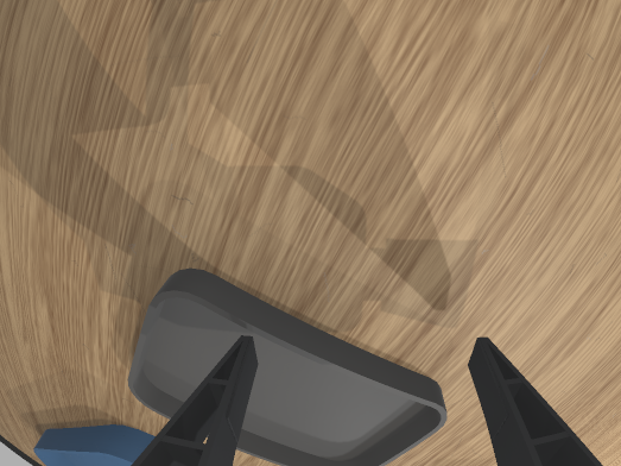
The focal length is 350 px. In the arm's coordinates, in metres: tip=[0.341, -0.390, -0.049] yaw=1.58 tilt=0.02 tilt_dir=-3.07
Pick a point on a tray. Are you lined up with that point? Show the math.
Tray: pixel (287, 385)
Going straight down, the gripper lands at: (364, 321)
Error right in the picture ≈ -0.037 m
Error up in the picture ≈ -0.044 m
Picture right, in the arm's axes = (cos(yaw), sin(yaw)) = (cos(1.58), sin(1.58)) = (-0.009, 1.000)
Picture up, in the arm's axes = (-sin(yaw), cos(yaw)) = (-1.000, -0.009)
Move = error right · picture right + error up · picture up = -0.037 · (-0.009, 1.000) + (-0.044) · (-1.000, -0.009) = (0.044, -0.037) m
Target = tip + move = (0.341, -0.390) + (0.044, -0.037) = (0.385, -0.427) m
Distance to move = √(0.044² + (-0.037)²) = 0.057 m
Lined up (within 0.02 m)? 0.057 ≥ 0.02, so no
